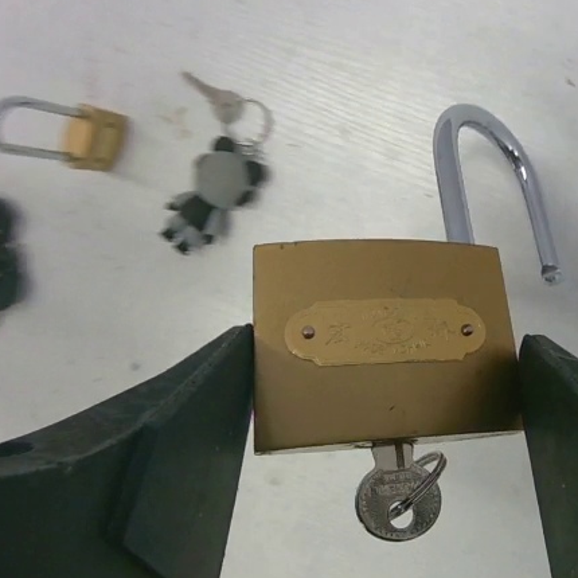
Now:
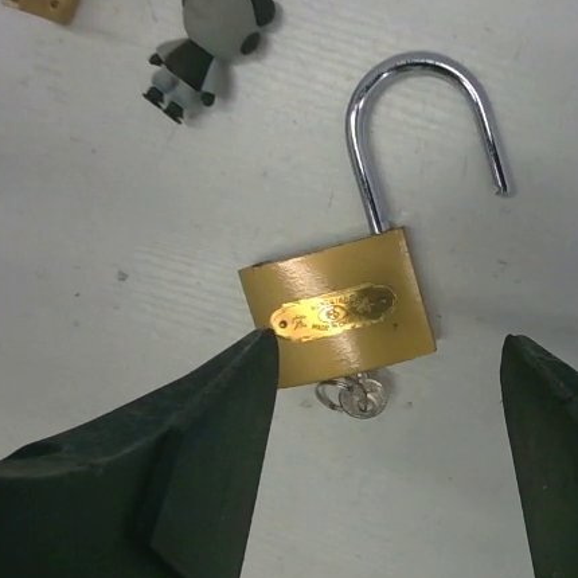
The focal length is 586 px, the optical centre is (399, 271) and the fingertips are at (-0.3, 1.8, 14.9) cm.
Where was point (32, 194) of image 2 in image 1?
[70, 298]
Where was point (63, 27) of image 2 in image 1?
[105, 173]
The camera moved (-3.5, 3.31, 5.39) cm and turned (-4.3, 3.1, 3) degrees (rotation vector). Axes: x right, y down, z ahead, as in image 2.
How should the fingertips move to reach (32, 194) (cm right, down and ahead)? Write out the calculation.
Match in image 1: (70, 298)
Lens distortion: small
With the camera's turn undone = (70, 298) rotated by (4.3, -3.1, -3) degrees = (28, 273)
Parallax in y = 273 - 194 = 79 px
Pixels from centre = 273 - 271 = 2 px
Depth = (focal length · move down - pixels from centre · move ahead) / parallax = (586 · 3.31 - 2 · 5.39) / 79 = (1939.66 - 10.78) / 79 = 1928.88 / 79 = 24.4 cm
Right of the camera ≈ -15.4 cm
Down from the camera ≈ -3.3 cm
Offset = (right, down, depth) - fingertips = (-15.4, -3.3, 24.4) - (-0.3, 1.8, 14.9) = (-15.1, -5.1, 9.5) cm
Between the fingers? no
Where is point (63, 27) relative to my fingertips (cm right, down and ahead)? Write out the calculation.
Match in image 1: (105, 173)
Lens distortion: small
With the camera's turn undone = (105, 173) rotated by (4.3, -3.1, -3) degrees = (53, 141)
Parallax in y = 141 - 27 = 114 px
Pixels from centre = 141 - 271 = -130 px
Depth = (focal length · move down - pixels from centre · move ahead) / parallax = (586 · 3.31 - (-130) · 5.39) / 114 = (1939.66 - (-700.7)) / 114 = 2640.36 / 114 = 23.2 cm
Right of the camera ≈ -13.5 cm
Down from the camera ≈ -9.8 cm
Offset = (right, down, depth) - fingertips = (-13.5, -9.8, 23.2) - (-0.3, 1.8, 14.9) = (-13.2, -11.6, 8.3) cm
Between the fingers? no
